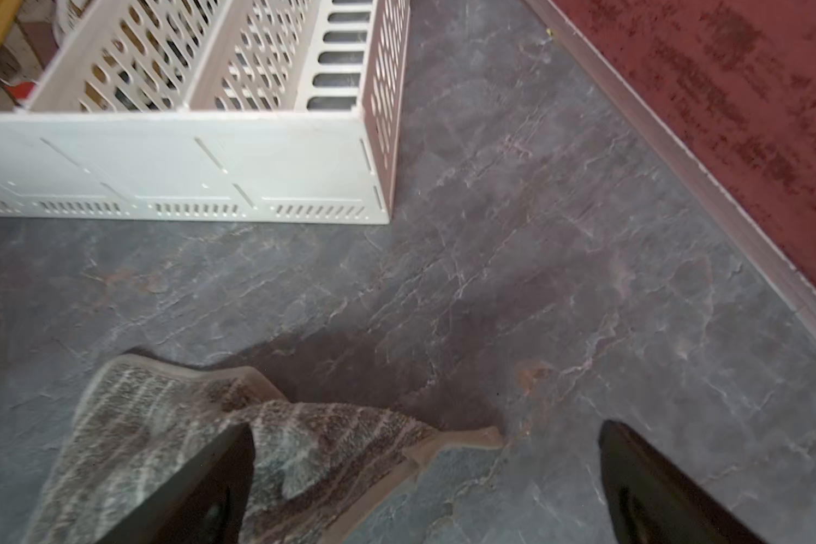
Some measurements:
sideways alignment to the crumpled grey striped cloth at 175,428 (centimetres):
left by 10.0
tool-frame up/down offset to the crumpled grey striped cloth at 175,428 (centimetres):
down by 4.3
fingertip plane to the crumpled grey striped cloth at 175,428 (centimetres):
3.7
